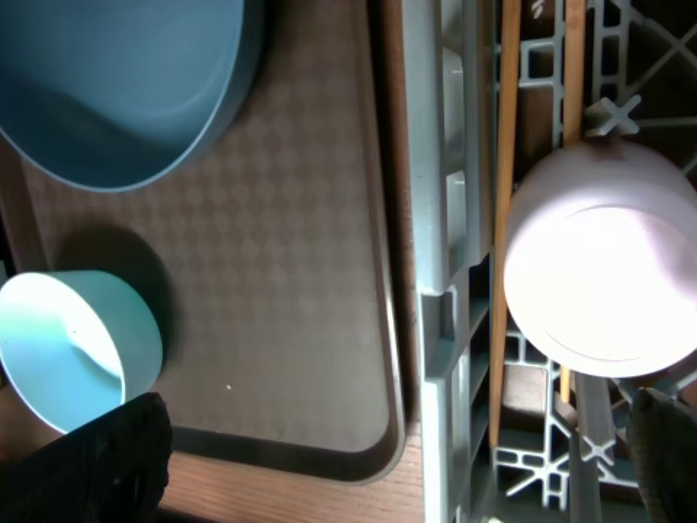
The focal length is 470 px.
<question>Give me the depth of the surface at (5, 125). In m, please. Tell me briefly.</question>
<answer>The surface at (5, 125) sits 0.290m from the camera.</answer>
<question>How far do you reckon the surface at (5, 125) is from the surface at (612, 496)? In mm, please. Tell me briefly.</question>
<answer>A string stretched from the surface at (5, 125) to the surface at (612, 496) would measure 400mm.</answer>
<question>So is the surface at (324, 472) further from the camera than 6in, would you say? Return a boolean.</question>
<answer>True</answer>
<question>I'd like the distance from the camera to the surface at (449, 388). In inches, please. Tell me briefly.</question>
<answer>In camera coordinates, the surface at (449, 388) has a depth of 6.5in.</answer>
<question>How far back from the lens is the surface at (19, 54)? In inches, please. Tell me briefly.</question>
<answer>From the lens, the surface at (19, 54) is about 11.9in away.</answer>
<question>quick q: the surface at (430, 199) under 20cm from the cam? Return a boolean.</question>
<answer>True</answer>
